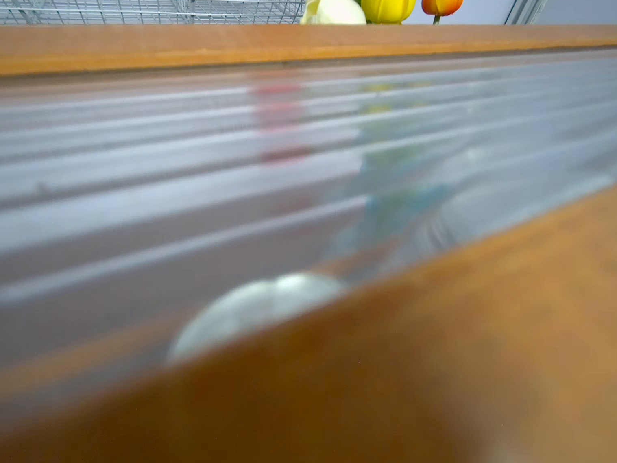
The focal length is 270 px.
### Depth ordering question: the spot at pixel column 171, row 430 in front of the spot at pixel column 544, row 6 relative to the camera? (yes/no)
yes

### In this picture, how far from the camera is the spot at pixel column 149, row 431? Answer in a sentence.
It's 80 mm away.

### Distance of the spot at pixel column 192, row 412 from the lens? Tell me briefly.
Close to 67 mm.

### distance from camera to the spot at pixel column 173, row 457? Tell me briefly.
Somewhere near 55 mm.

